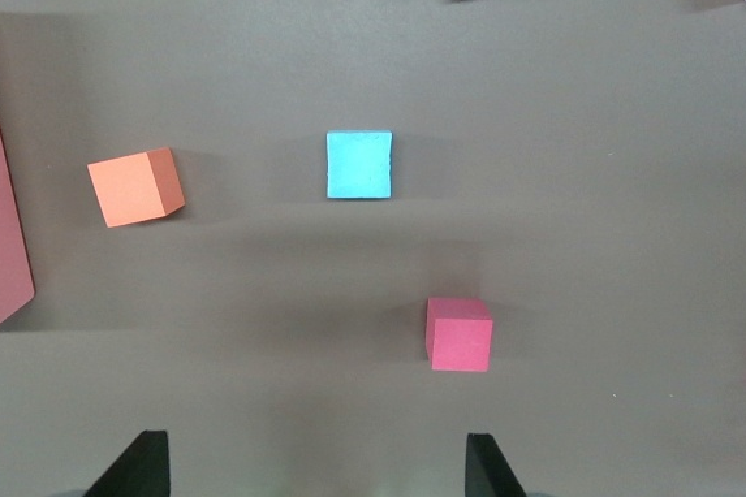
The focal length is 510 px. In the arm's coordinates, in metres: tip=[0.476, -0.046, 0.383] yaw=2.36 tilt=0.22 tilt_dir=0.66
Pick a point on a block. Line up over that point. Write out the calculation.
Block: at (137, 189)
Spot straight below the gripper: (351, 200)
Offset right in the picture ≈ -0.199 m
Offset up in the picture ≈ 0.027 m
Picture right, in the arm's axes = (cos(yaw), sin(yaw)) = (cos(2.36), sin(2.36)) = (-0.710, 0.704)
Picture up, in the arm's axes = (-sin(yaw), cos(yaw)) = (-0.704, -0.710)
Move = offset right · picture right + offset up · picture up = -0.199 · (-0.710, 0.704) + 0.027 · (-0.704, -0.710) = (0.122, -0.159) m
New position = tip + move = (0.476, -0.046) + (0.122, -0.159) = (0.598, -0.205) m
Distance to move = √(0.122² + (-0.159)²) = 0.200 m
Lined up already (within 0.02 m)? 0.200 ≥ 0.02, so no
